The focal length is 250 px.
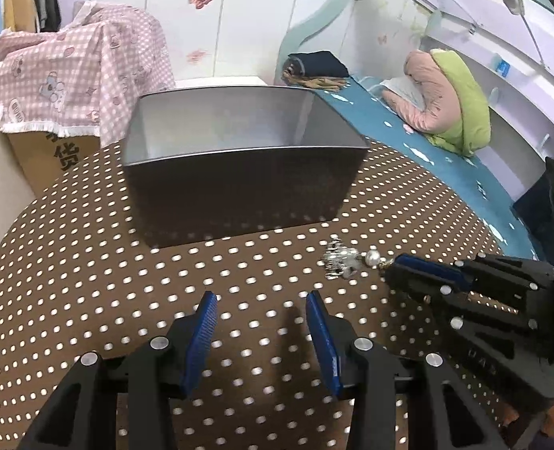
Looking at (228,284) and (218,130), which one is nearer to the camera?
(228,284)

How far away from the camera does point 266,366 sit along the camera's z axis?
115 mm

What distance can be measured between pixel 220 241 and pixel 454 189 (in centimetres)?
109.7

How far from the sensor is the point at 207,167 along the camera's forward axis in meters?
0.113

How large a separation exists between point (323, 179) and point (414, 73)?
1.548m

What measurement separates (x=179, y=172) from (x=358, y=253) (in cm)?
13.1

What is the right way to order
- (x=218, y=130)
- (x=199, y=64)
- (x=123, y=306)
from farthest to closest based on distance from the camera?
(x=199, y=64) → (x=218, y=130) → (x=123, y=306)

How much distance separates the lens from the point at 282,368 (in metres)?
0.115

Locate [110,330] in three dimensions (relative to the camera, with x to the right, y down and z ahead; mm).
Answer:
(-93, 59, 107)

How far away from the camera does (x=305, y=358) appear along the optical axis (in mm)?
121

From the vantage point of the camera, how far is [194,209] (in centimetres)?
13.2

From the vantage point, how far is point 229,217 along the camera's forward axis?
14.8 centimetres

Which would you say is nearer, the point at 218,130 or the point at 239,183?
the point at 239,183

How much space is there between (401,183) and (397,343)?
17.7cm

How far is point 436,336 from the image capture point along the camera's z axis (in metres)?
0.139

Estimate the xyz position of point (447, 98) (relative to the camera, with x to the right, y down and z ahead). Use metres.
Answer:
(0.923, -0.690, 0.961)

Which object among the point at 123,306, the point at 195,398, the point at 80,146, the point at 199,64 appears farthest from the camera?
the point at 199,64

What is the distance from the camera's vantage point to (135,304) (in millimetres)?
121

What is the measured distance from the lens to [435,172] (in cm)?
91.1

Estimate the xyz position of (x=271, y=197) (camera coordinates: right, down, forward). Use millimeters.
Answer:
(-3, -16, 146)

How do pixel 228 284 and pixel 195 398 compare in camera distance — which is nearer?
pixel 195 398

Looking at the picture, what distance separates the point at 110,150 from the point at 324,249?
0.226 metres

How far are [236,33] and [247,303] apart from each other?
4.820 feet
